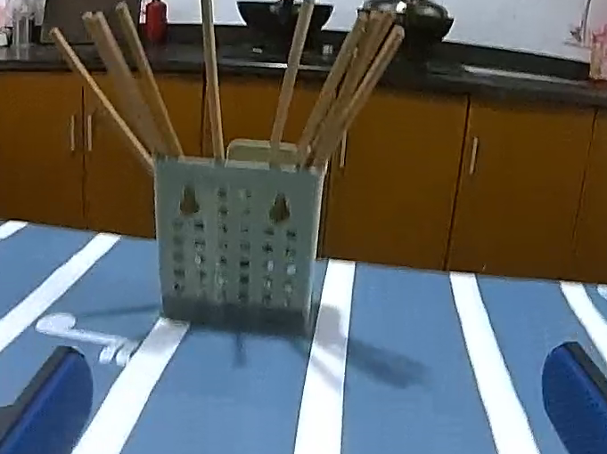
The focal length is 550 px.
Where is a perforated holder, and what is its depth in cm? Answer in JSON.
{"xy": [239, 224], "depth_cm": 41.7}
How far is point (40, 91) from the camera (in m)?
1.518
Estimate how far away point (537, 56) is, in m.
2.007
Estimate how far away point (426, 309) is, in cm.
50.8
